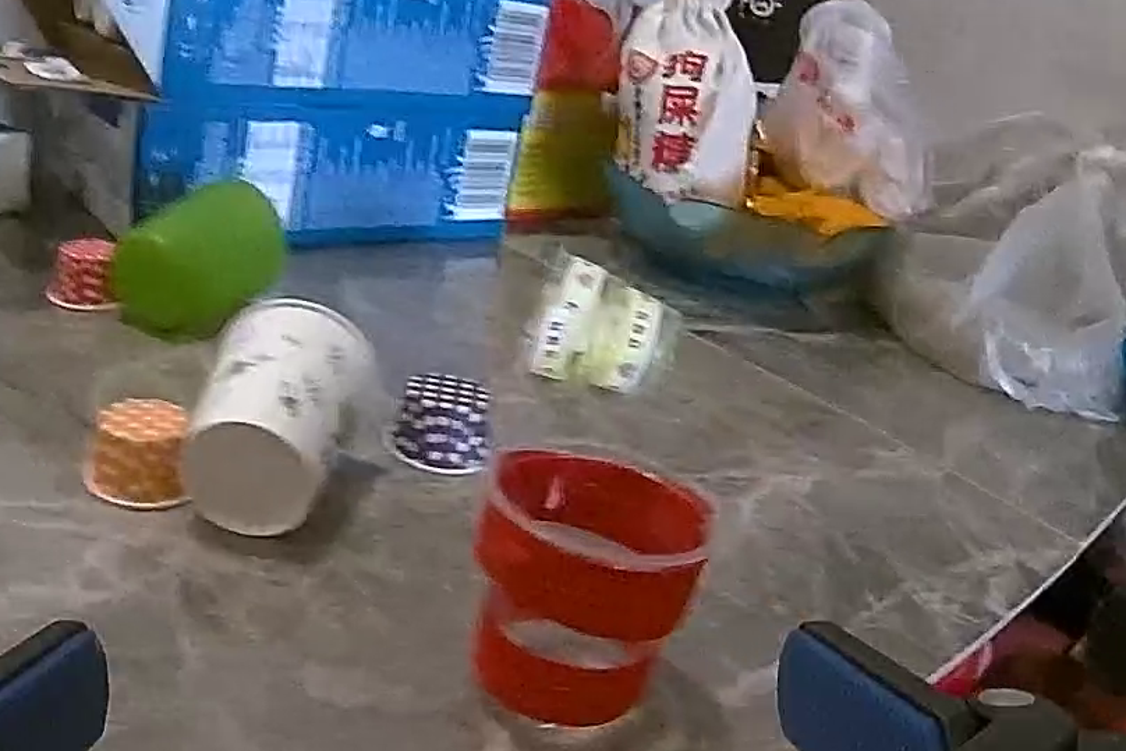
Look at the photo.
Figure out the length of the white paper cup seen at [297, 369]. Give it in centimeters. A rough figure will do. 10 cm
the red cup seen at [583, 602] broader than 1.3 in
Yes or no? yes
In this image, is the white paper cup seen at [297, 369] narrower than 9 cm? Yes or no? yes
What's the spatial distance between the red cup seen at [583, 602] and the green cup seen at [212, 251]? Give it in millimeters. 332 mm
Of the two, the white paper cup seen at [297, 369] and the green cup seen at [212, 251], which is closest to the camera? the white paper cup
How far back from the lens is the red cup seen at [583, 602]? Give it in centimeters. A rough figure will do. 28 cm
